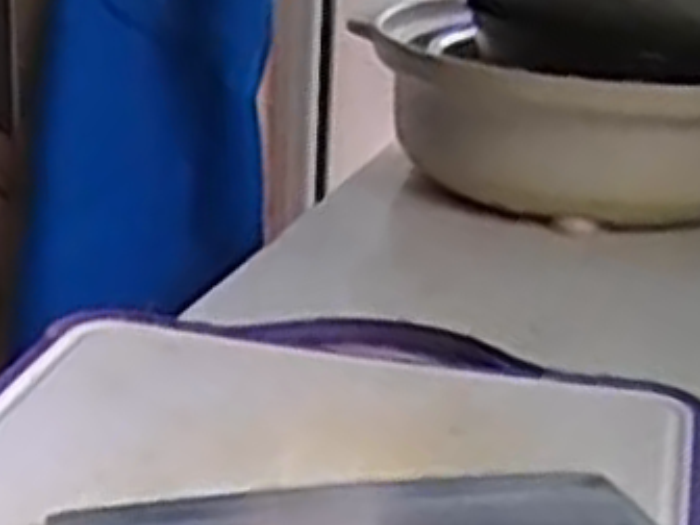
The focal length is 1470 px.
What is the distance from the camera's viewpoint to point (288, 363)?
69.0 centimetres

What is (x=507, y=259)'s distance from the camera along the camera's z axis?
973 mm

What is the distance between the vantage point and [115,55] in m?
0.901

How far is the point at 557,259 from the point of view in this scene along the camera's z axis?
95.2 cm

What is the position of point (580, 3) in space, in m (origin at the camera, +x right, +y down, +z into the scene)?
(0.132, -0.147, 0.858)

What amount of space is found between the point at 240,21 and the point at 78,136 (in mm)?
121

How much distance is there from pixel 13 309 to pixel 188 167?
0.156m

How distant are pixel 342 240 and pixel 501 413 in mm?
377

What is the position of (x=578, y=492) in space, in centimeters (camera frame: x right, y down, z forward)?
(8.8, 8.9, 56.5)

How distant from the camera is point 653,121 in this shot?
0.864 meters

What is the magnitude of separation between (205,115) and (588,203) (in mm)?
244

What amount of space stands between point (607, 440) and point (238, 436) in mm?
163

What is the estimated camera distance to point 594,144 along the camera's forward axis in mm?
886

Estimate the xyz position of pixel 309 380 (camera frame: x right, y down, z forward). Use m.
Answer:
(-0.019, 0.054, 0.680)

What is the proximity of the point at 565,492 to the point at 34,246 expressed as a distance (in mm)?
479

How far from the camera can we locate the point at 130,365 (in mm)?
696

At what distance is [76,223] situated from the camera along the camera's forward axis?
0.925 m

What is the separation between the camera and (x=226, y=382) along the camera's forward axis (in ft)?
2.246
